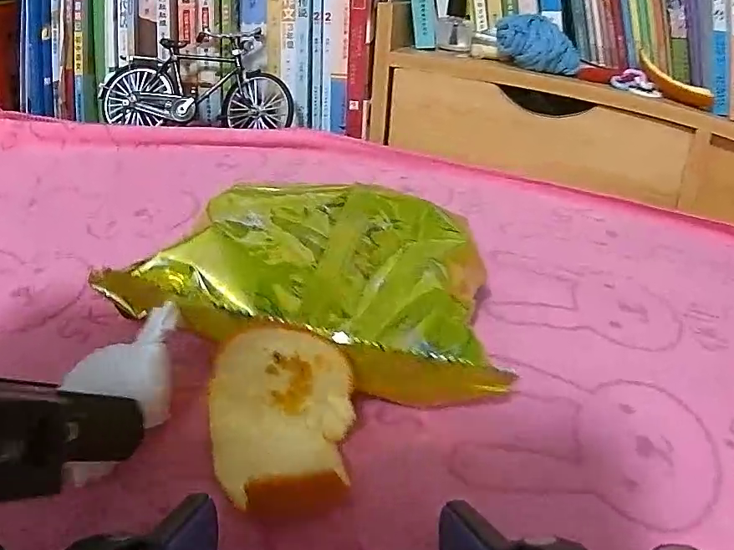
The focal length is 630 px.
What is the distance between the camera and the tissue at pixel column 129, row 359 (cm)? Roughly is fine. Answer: 19 centimetres
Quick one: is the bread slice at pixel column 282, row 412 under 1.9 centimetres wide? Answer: no
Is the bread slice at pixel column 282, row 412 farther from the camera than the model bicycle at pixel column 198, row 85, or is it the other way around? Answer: the model bicycle
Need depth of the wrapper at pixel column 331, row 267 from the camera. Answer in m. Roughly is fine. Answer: 0.22 metres
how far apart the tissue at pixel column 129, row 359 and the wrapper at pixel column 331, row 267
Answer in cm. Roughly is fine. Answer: 8 centimetres
